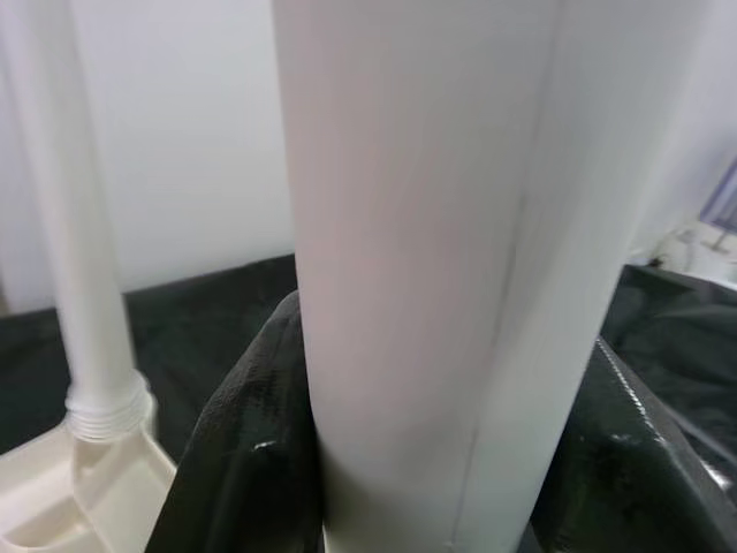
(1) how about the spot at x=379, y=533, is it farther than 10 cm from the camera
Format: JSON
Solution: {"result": false}
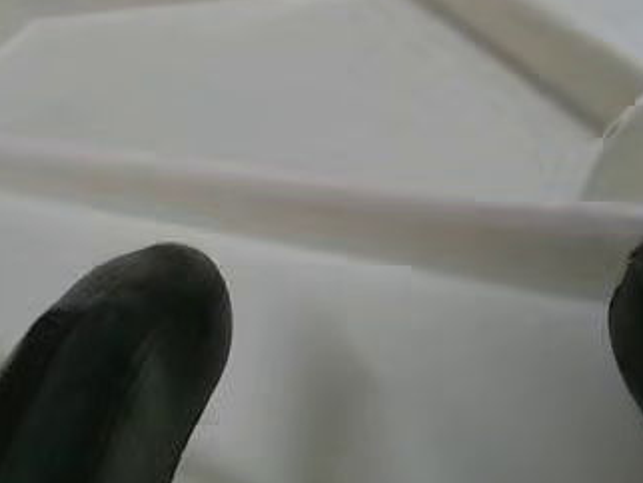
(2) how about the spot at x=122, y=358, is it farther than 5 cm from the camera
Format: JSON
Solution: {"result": true}
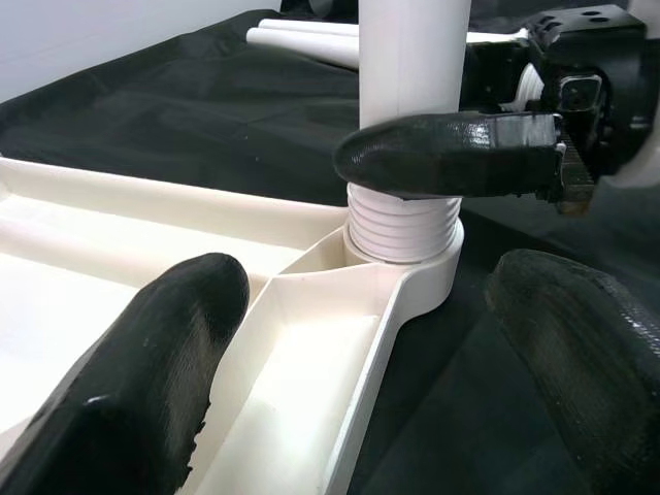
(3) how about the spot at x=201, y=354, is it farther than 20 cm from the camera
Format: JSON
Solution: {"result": false}
